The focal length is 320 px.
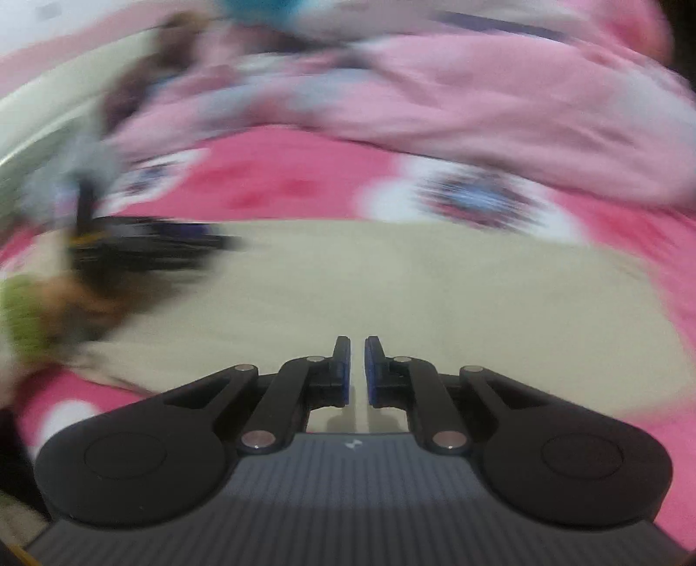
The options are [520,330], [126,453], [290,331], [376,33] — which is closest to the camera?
[126,453]

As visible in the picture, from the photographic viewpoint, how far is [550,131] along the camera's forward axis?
0.339 meters

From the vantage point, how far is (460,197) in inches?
13.57

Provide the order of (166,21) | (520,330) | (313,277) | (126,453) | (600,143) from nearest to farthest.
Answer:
(126,453) → (520,330) → (313,277) → (600,143) → (166,21)

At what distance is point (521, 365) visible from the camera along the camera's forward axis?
17.6cm

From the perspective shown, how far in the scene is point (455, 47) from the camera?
444 mm

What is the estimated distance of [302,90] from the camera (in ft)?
1.972

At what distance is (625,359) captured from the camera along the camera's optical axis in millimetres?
159

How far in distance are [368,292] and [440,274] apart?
58 mm

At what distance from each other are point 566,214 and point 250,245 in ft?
1.094

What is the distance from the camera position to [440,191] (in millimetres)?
358

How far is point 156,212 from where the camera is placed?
41.9cm

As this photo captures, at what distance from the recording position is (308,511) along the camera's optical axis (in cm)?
3.9

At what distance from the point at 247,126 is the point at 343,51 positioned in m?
0.268

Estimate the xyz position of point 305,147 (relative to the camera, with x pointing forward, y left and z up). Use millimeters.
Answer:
(505, 80, 200)

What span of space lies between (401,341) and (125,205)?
0.534 metres

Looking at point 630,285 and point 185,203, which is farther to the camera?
point 185,203

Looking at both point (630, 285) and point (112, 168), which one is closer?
point (630, 285)

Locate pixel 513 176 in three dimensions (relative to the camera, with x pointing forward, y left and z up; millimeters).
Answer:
(367, -200, 118)

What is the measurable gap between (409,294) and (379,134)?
1.074 ft

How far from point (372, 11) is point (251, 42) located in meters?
0.409

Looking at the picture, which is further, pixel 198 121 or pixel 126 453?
pixel 198 121

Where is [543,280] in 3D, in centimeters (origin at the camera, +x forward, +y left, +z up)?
(23.1, -15.2, -0.9)
